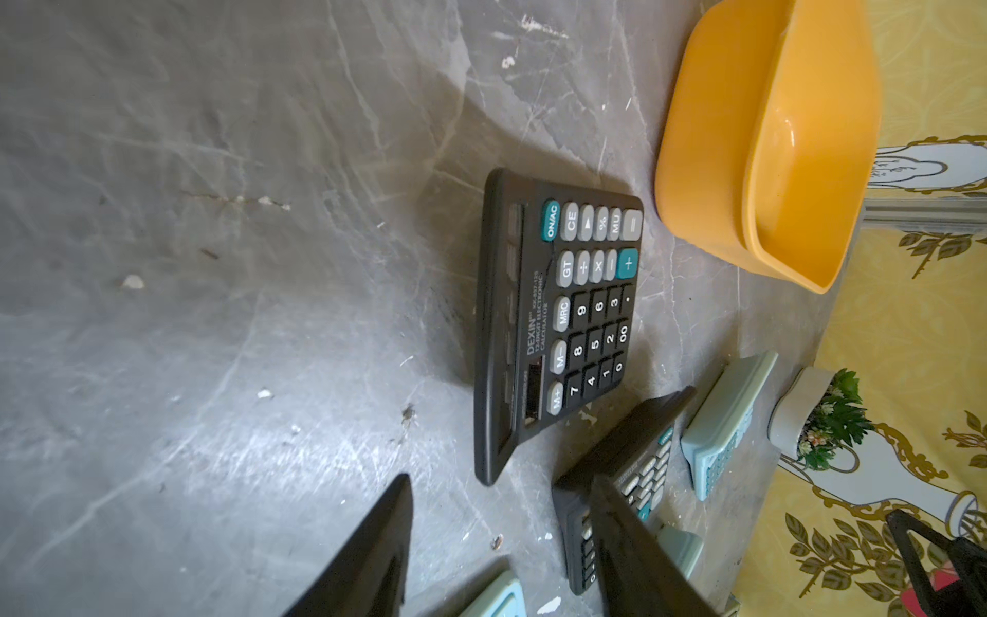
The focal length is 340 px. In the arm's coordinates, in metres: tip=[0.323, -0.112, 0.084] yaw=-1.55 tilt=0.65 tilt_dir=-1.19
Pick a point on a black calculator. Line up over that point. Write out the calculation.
Black calculator: at (560, 245)
Where the gripper would land: (395, 381)
Gap right in the picture ≈ 0.076 m
Gap up in the picture ≈ 0.054 m
Picture right, in the arm's axes = (cos(yaw), sin(yaw)) = (cos(-1.55), sin(-1.55)) = (0.021, -1.000)
Picture up, in the arm's axes = (-sin(yaw), cos(yaw)) = (1.000, 0.021)
Move = gap right × picture right + gap up × picture up = 0.076 × (0.021, -1.000) + 0.054 × (1.000, 0.021) = (0.056, -0.075) m
New position = tip + move = (0.323, -0.112) + (0.056, -0.075) = (0.379, -0.187) m
Length of the move = √(0.056² + (-0.075)²) = 0.094 m
Already lined up (within 0.02 m)? 0.094 ≥ 0.02, so no
